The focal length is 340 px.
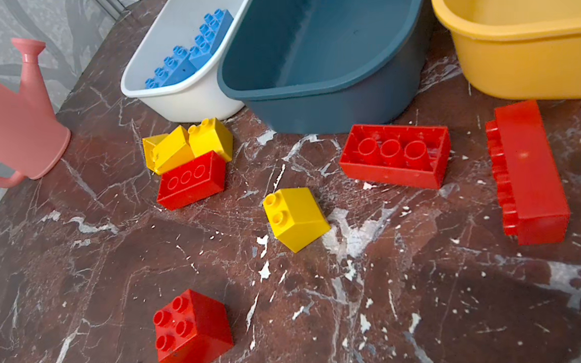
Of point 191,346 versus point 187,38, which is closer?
point 191,346

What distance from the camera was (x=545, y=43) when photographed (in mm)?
167

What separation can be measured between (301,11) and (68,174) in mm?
394

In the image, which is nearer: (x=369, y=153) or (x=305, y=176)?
(x=369, y=153)

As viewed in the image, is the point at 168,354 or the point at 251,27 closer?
the point at 168,354

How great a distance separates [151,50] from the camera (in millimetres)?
417

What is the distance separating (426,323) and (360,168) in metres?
0.096

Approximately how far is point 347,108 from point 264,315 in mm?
144

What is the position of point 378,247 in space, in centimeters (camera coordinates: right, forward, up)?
(5.6, 21.9, -4.0)

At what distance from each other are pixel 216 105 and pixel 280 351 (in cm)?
22.2

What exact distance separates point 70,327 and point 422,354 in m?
0.327

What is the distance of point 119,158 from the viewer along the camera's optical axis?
0.448 m

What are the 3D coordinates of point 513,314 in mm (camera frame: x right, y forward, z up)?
(110, 168, -61)

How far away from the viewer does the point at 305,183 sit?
0.273 meters

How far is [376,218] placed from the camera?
0.752 feet

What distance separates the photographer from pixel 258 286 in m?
0.249

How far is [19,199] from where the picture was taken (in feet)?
1.800

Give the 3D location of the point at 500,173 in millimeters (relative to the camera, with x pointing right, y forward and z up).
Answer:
(114, 186, 4)

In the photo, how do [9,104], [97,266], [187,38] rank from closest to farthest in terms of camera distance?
1. [97,266]
2. [187,38]
3. [9,104]

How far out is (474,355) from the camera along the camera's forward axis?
0.549 ft

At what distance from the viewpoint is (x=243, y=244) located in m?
0.274

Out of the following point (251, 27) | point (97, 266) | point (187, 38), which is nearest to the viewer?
point (251, 27)

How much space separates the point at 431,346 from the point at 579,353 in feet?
0.201
